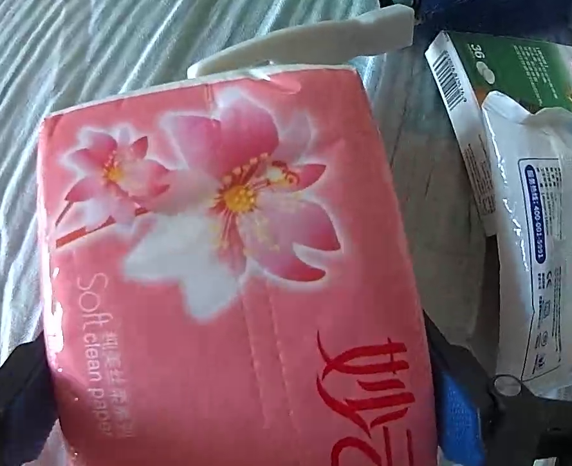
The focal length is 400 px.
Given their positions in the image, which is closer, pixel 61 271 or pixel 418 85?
pixel 61 271

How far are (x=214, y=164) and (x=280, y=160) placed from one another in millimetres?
15

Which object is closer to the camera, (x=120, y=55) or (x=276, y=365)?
(x=276, y=365)

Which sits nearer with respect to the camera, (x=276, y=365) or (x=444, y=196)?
(x=276, y=365)

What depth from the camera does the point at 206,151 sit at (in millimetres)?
88

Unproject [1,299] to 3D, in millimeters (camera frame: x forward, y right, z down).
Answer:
(116, -102, 27)

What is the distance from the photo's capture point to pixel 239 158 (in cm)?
8.8

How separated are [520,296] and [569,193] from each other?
0.04 metres

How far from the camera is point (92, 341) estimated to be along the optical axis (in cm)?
7.7

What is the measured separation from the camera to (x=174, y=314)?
3.17 inches

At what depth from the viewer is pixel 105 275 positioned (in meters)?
0.08

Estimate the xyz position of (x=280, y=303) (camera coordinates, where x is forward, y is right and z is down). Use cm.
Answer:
(8.3, -0.1, 1.5)

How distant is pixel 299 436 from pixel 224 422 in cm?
1.6

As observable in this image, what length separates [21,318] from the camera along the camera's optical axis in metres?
0.12

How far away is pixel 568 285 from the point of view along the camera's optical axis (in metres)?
0.12

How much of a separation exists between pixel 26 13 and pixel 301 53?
0.14 meters

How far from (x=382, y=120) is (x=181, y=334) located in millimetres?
115

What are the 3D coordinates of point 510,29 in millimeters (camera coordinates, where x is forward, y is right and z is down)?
(150, 112, -92)

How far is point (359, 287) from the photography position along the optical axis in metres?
0.09

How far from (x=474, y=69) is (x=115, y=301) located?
0.501ft

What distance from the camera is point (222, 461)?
0.245 feet
